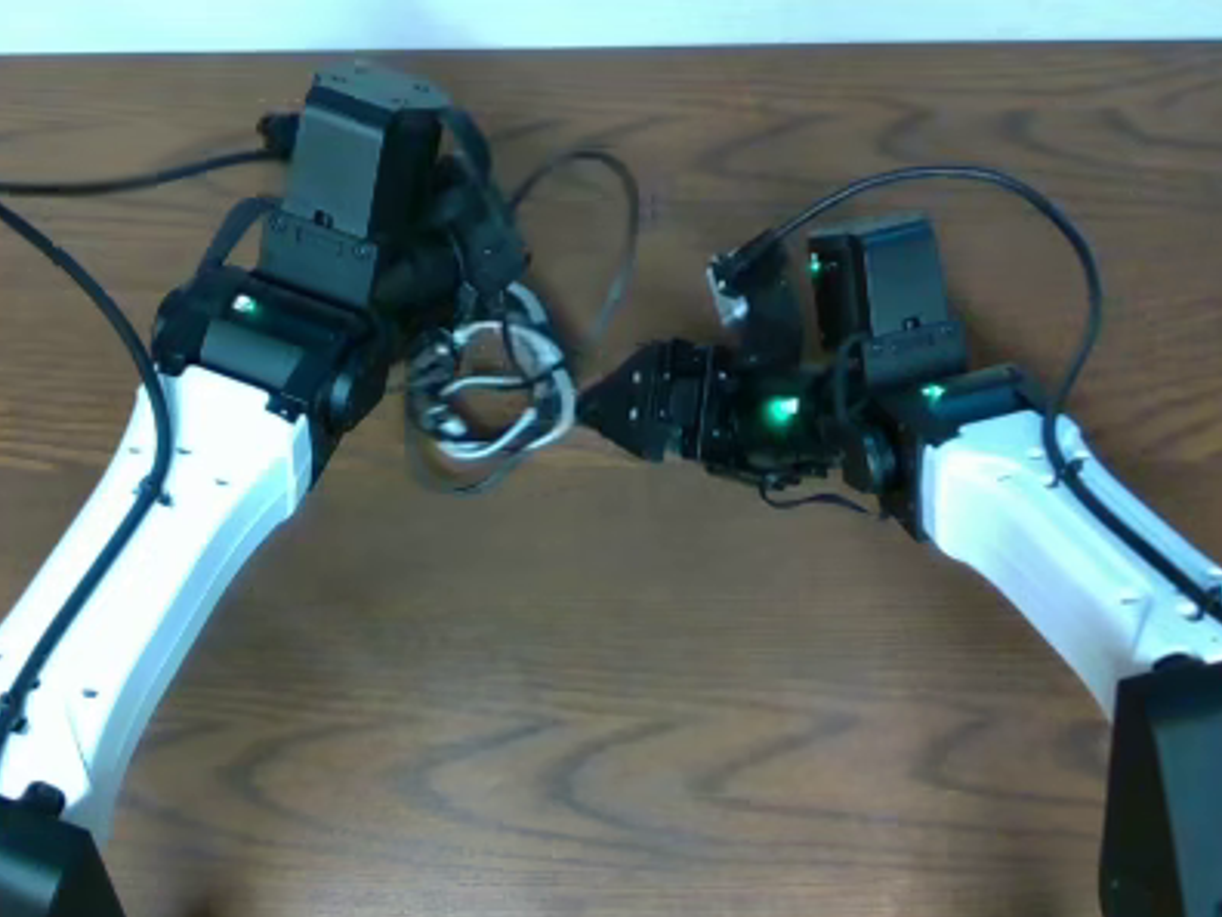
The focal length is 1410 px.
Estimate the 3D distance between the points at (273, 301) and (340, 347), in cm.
3.4
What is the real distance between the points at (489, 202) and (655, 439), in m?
0.175
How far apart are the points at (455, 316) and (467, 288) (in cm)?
2.0
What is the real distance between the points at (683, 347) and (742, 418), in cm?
5.1
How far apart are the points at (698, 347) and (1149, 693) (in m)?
0.362
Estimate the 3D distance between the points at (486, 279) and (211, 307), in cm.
18.3
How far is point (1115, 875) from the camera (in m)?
0.502
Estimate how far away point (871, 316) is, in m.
0.682
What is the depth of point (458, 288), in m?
0.674
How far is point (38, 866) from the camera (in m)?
0.414
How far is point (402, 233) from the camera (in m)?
0.592
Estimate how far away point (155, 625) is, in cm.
47.4
